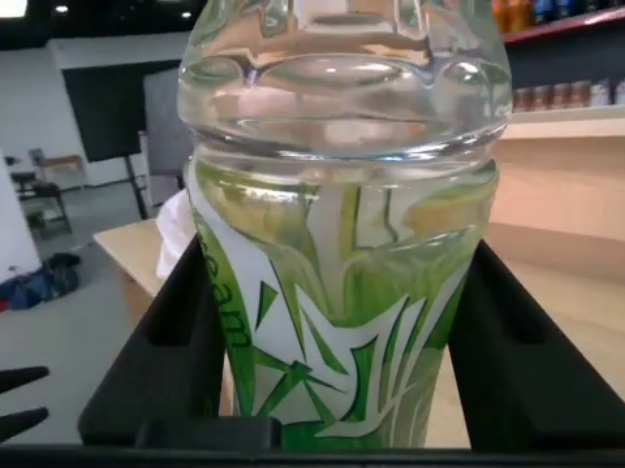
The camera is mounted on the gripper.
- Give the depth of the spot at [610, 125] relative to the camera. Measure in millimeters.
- 451 mm
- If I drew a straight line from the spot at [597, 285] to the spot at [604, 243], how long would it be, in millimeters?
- 125 mm
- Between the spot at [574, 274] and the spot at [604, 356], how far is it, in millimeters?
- 162 mm
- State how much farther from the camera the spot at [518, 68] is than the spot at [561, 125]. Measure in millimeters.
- 1480 mm
